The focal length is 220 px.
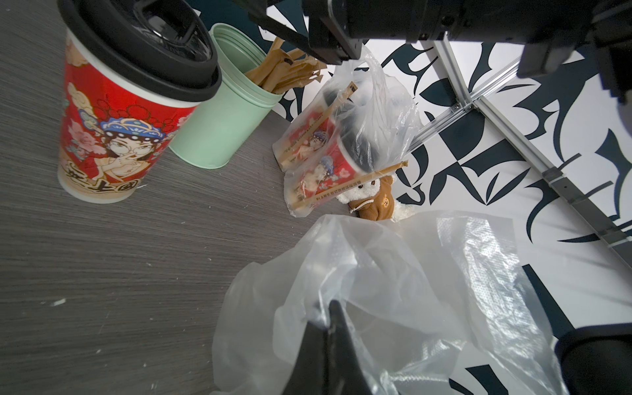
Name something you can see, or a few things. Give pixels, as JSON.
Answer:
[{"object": "clear plastic carrier bag", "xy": [410, 274]}]

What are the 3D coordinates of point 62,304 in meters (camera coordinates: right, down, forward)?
(-0.200, 0.082, 0.169)

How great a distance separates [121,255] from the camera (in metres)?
0.210

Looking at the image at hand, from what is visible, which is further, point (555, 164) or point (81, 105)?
point (555, 164)

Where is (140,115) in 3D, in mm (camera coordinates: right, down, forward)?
(-127, -49, 154)

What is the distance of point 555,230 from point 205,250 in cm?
76.5

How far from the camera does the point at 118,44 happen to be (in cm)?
12.4

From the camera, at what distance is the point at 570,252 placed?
1.687 ft

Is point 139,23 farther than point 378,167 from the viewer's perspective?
No

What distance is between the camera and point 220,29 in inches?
10.76

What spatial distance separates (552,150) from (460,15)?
71.3 centimetres

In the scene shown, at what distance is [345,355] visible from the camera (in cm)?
6.7

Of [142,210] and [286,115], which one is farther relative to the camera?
[286,115]

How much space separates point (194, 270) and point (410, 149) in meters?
0.803

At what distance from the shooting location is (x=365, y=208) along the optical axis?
0.616 meters

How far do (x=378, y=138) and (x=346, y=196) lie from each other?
278 millimetres

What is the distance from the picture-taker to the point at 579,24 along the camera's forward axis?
0.100 m

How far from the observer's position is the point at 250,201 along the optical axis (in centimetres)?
37.0
